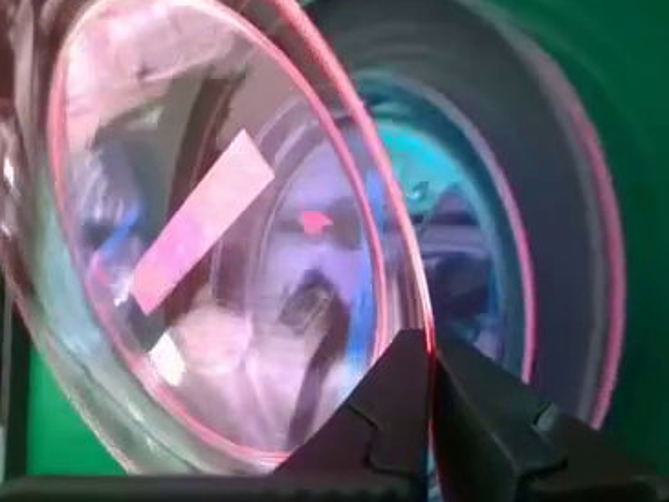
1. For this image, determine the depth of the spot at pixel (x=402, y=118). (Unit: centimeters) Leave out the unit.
17.7
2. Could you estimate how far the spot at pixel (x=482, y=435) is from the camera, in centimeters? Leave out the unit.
6.9
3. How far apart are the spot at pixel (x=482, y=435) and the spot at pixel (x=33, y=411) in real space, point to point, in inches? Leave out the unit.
22.8
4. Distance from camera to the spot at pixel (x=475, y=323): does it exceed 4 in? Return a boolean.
True
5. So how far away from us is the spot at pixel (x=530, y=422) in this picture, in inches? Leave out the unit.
2.7
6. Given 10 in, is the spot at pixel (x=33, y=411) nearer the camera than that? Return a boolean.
False
